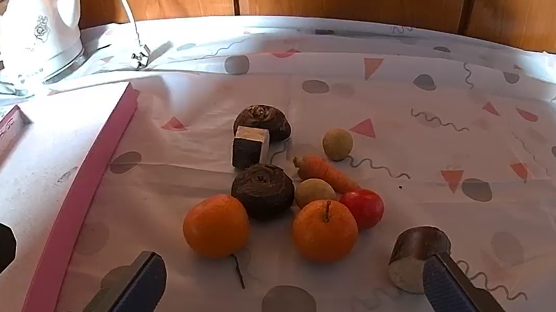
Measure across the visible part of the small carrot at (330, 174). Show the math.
Physical size ≈ 5.3 cm
Edges: (293, 161), (359, 185)
Size in the image = √((359 − 293)² + (185 − 161)²) = 70 px
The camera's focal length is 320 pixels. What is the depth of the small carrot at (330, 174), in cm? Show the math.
Depth = focal length × physical size ÷ size in the image = 320 × 5.3 ÷ 70 = 24.2 cm
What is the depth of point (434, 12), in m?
0.462
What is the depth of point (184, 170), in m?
0.252
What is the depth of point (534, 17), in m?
0.427
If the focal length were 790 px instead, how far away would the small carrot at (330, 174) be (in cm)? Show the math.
Depth = focal length × physical size ÷ size in the image = 790 × 5.3 ÷ 70 = 59.8 cm
